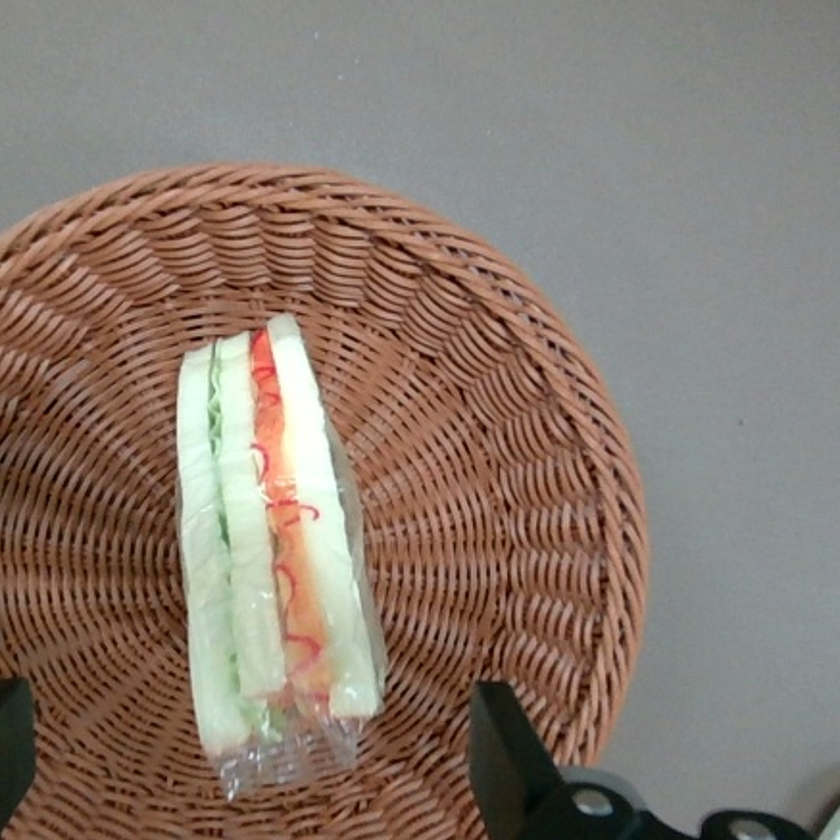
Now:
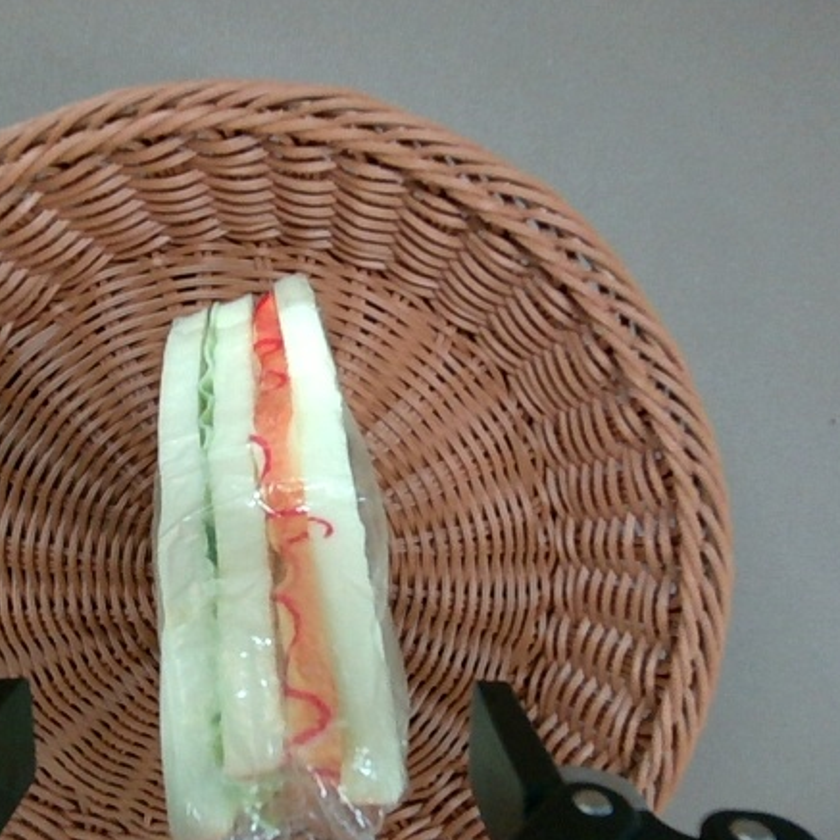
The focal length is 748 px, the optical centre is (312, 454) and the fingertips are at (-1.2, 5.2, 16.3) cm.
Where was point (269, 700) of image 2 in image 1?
[273, 637]
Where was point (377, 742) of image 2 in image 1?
[356, 669]
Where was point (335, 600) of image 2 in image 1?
[322, 565]
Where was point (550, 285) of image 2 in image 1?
[490, 317]
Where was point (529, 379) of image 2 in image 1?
[481, 394]
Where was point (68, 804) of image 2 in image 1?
[100, 770]
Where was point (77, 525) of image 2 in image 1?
[106, 527]
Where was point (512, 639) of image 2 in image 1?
[476, 614]
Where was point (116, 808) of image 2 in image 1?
[142, 773]
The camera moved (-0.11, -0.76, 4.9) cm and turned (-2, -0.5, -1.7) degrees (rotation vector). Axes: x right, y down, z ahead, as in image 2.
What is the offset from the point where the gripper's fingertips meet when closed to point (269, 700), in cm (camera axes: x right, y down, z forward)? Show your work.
In image 1: (273, 637)
Lens distortion: small
With the camera's turn undone = (273, 637) rotated by (2, 0.5, 1.7) degrees = (275, 608)
Parallax in y = 608 - 700 = -92 px
Pixels from centre = 608 - 454 = 154 px
Depth = (focal length · move down - pixels from centre · move ahead) / parallax = (748 · (-0.76) - 154 · 4.9) / (-92) = (-568.48 - 754.6) / (-92) = -1323.08 / (-92) = 14.4 cm
Right of the camera = (x - centre x) · depth / focal length = (269 - 312) · 14.4 / 748 = -0.8 cm
Down from the camera = (y - centre y) · depth / focal length = (700 - 454) · 14.4 / 748 = 4.7 cm
Offset = (right, down, depth) - fingertips = (-0.8, 4.7, 14.4) - (-1.2, 5.2, 16.3) = (0.4, -0.5, -1.9) cm
Would the fingertips close on that exact spot? yes
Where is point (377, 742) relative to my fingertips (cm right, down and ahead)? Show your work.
In image 1: (356, 669)
Lens distortion: small
With the camera's turn undone = (356, 669) rotated by (2, 0.5, 1.7) degrees = (356, 642)
Parallax in y = 642 - 742 = -100 px
Pixels from centre = 642 - 454 = 188 px
Depth = (focal length · move down - pixels from centre · move ahead) / parallax = (748 · (-0.76) - 188 · 4.9) / (-100) = (-568.48 - 921.2) / (-100) = -1489.68 / (-100) = 14.9 cm
Right of the camera = (x - centre x) · depth / focal length = (377 - 312) · 14.9 / 748 = 1.3 cm
Down from the camera = (y - centre y) · depth / focal length = (742 - 454) · 14.9 / 748 = 5.7 cm
Offset = (right, down, depth) - fingertips = (1.3, 5.7, 14.9) - (-1.2, 5.2, 16.3) = (2.5, 0.5, -1.4) cm
Would the fingertips close on that exact spot? maybe
